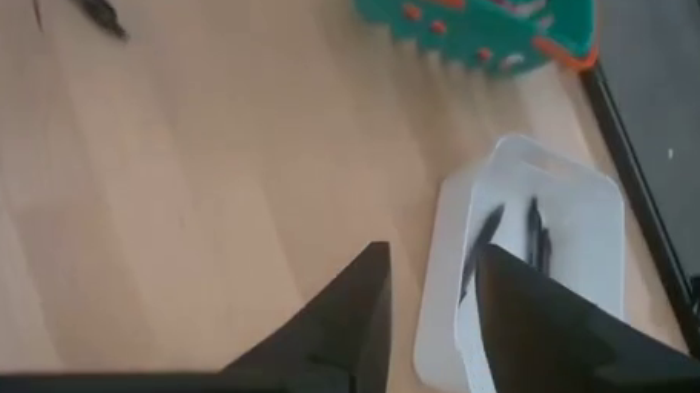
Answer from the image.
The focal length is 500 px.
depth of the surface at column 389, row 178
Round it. Around 41 cm.
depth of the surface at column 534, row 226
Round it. Around 45 cm.
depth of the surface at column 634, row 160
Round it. Around 52 cm.
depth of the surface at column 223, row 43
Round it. Around 38 cm.
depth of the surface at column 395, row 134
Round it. Around 42 cm.
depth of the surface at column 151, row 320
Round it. Around 32 cm.
